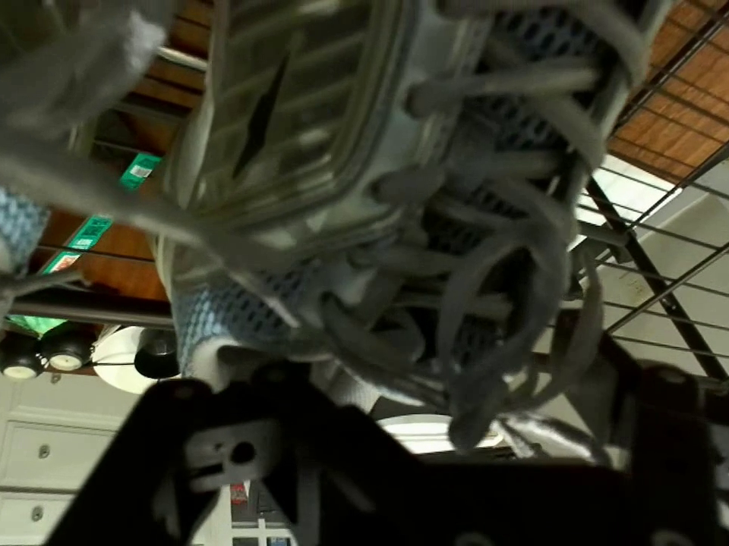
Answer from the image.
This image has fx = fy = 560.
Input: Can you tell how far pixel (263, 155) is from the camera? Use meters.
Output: around 0.116 m
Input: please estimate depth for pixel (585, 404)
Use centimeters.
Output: around 14.7 cm
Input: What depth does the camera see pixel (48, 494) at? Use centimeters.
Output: around 160.1 cm
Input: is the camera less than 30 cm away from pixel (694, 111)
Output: no
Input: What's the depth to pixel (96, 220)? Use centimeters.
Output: around 57.8 cm
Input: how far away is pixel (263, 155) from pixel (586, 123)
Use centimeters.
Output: around 6.5 cm
